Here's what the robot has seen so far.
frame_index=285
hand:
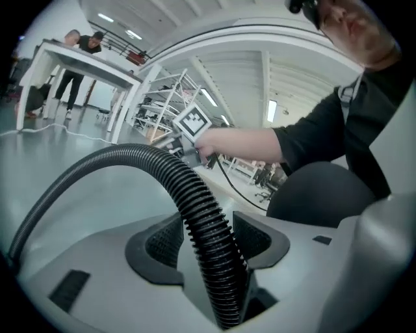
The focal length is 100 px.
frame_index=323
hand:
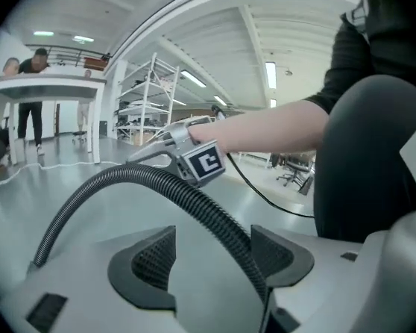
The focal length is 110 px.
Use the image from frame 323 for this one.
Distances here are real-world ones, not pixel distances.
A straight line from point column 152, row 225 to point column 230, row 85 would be seventeen feet long.
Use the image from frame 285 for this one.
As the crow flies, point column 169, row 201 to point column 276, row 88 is eleven feet.
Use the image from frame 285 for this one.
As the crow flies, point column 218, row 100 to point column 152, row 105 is ten feet.
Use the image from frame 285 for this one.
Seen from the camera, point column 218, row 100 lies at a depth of thirteen feet.
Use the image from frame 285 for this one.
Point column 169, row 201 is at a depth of two feet.
